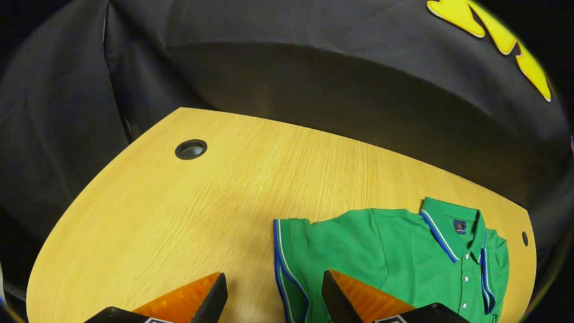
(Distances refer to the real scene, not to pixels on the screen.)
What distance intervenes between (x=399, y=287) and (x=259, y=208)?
18.7 cm

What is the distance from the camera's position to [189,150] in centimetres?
30.0

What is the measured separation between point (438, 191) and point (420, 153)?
8.6cm

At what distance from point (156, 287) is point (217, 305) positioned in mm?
91

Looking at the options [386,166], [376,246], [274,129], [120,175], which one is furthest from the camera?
[274,129]

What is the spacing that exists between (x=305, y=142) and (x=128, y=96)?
1.514 feet

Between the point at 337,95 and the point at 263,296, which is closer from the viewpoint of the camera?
the point at 263,296

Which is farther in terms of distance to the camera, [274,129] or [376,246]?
[274,129]

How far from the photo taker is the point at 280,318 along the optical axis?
130 mm

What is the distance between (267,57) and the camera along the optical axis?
0.951 feet

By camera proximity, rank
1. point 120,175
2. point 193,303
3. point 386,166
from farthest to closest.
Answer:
point 386,166 → point 120,175 → point 193,303

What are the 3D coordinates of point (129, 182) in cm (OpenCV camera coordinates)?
(-22.6, 2.5, 23.4)

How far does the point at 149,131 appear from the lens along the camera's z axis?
0.34 meters

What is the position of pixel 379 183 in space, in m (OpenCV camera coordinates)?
(0.137, 0.033, 0.283)

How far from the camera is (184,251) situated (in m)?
0.17

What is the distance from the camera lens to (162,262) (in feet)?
0.52

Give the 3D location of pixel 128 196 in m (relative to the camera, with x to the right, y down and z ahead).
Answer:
(-0.213, 0.044, 0.216)

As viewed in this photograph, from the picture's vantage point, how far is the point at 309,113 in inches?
13.69

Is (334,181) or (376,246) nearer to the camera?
(376,246)

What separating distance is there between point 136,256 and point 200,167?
0.526ft

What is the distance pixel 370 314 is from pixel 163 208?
240 millimetres

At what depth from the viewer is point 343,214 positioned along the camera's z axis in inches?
8.93

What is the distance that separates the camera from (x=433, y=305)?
0.196 ft
